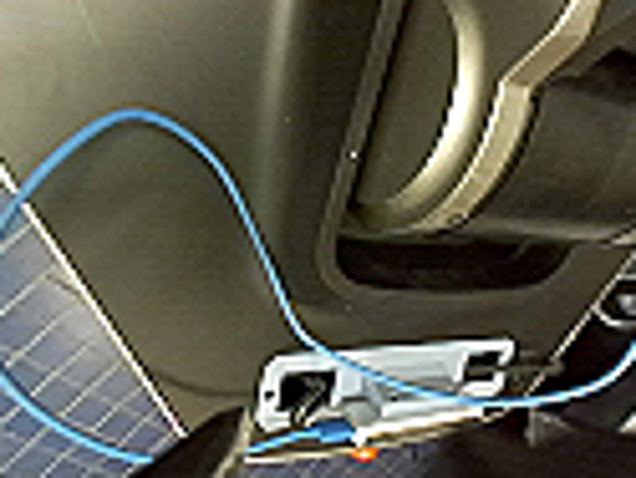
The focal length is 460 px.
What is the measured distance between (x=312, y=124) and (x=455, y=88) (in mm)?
76

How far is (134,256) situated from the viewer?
22.5 centimetres

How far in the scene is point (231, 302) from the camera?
257 mm

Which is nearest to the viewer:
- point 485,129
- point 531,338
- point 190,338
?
point 485,129

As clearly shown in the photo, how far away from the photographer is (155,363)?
0.815ft

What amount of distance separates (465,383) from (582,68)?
26.6 cm

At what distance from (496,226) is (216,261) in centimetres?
14.4

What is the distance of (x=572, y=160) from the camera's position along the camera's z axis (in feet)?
0.658

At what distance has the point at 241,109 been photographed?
227mm

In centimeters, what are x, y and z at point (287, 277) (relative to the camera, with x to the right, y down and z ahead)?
(-1.8, 2.2, 26.4)

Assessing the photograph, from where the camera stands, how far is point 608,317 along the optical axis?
1.012 meters

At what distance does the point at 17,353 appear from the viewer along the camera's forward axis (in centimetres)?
55.2

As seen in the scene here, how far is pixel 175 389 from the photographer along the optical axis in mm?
259

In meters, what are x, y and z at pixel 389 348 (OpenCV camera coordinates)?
(0.050, 0.077, 0.319)

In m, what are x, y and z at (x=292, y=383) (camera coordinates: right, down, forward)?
(-0.017, 0.094, 0.293)

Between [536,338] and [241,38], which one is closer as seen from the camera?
[241,38]

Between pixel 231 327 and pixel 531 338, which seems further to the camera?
pixel 531 338

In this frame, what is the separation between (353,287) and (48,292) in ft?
1.462

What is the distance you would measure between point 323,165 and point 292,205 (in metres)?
0.030

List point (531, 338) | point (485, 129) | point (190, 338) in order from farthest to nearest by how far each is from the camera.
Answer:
point (531, 338)
point (190, 338)
point (485, 129)

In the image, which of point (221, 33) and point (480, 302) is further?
point (480, 302)

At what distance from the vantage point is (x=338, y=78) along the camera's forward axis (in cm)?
21.9

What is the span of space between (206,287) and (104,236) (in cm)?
5.9
